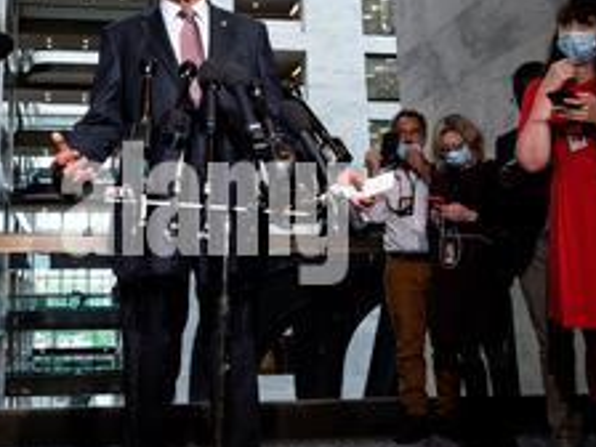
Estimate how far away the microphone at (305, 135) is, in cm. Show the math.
Opposite edges: (284, 89), (322, 171)
True span across the line of sight ≈ 23.4 cm
Span in the image = √((322 − 284)² + (171 − 89)²) = 90 px
Focal length ≈ 710 px
Depth = focal length × true span / span in the image = 710 × 23.4 / 90 = 184.6 cm
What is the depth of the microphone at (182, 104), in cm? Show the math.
Opposite edges: (192, 63), (173, 156)
True span across the line of sight ≈ 23.7 cm
Span in the image = √((192 − 173)² + (156 − 63)²) = 95 px
Depth = focal length × true span / span in the image = 710 × 23.7 / 95 = 177.1 cm
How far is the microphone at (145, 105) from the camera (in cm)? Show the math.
Opposite edges: (148, 60), (141, 143)
True span across the line of sight ≈ 21.1 cm
Span in the image = √((148 − 141)² + (143 − 60)²) = 83 px
Depth = focal length × true span / span in the image = 710 × 21.1 / 83 = 180.5 cm
